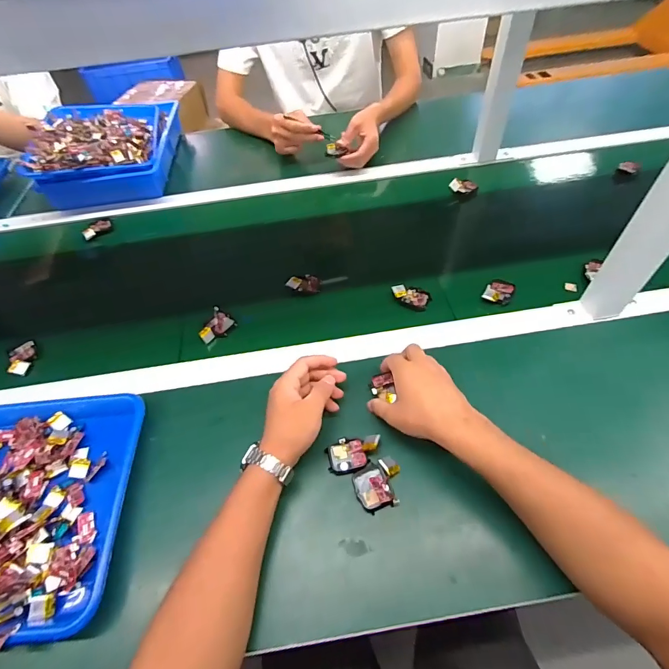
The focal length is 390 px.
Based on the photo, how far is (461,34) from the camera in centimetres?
217.6

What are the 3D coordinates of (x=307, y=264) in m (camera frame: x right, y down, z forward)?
(-0.061, -0.161, 0.892)

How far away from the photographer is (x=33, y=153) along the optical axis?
743 millimetres

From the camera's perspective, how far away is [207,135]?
1003mm

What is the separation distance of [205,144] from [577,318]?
95.1 cm

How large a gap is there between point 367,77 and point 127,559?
108.5cm

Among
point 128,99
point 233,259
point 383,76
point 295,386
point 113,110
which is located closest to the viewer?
point 295,386

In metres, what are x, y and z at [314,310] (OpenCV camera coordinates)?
(-0.032, -0.038, 0.617)

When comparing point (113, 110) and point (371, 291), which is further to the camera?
point (113, 110)

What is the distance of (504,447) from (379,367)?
186 millimetres

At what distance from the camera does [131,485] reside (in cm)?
44.6

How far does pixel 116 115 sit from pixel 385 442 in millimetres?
954

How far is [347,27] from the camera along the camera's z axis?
0.285 meters

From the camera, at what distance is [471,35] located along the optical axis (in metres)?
2.149

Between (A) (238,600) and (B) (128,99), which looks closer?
(A) (238,600)

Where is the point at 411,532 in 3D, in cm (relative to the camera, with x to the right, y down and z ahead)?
(8.3, 21.3, 41.8)

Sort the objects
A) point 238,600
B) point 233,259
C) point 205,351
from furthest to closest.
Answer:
1. point 233,259
2. point 205,351
3. point 238,600

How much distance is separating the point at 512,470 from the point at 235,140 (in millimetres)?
1007

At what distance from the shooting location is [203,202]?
75.3 centimetres

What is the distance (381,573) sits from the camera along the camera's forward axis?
39.5 cm

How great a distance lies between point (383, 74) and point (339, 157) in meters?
0.436

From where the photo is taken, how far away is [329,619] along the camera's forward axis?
36.9cm

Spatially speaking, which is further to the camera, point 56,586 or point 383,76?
point 383,76
